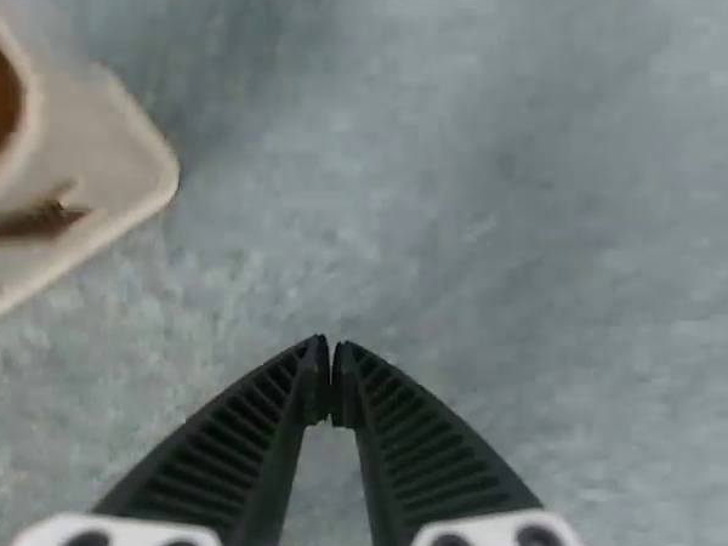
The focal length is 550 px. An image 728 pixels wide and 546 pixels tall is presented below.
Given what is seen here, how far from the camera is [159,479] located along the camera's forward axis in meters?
0.085

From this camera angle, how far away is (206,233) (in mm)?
266

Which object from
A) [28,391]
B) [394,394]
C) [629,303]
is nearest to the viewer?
[394,394]

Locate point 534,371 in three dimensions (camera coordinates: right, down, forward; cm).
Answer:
(9.2, 5.3, 30.1)

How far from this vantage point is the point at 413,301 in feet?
0.940

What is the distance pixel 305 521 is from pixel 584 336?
0.177 metres

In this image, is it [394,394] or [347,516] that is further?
[347,516]

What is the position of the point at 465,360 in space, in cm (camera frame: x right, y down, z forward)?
(5.4, 4.7, 29.4)

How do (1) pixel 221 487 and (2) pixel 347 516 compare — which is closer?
(1) pixel 221 487

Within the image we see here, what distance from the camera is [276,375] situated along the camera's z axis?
0.393 feet

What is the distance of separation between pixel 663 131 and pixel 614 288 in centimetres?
9.0

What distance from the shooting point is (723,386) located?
1.043 ft

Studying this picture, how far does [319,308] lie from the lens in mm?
278

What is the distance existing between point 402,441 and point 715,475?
306 mm

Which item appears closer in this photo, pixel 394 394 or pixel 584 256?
pixel 394 394

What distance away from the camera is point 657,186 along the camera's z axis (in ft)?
1.000

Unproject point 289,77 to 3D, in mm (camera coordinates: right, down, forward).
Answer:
(-36, -95, 265)

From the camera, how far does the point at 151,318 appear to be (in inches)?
10.43

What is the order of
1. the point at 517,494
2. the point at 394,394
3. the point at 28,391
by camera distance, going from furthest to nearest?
the point at 28,391
the point at 394,394
the point at 517,494

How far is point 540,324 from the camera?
11.79 inches

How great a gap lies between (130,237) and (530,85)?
0.215 meters

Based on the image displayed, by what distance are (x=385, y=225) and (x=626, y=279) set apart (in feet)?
0.453

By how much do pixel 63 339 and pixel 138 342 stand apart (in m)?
0.034
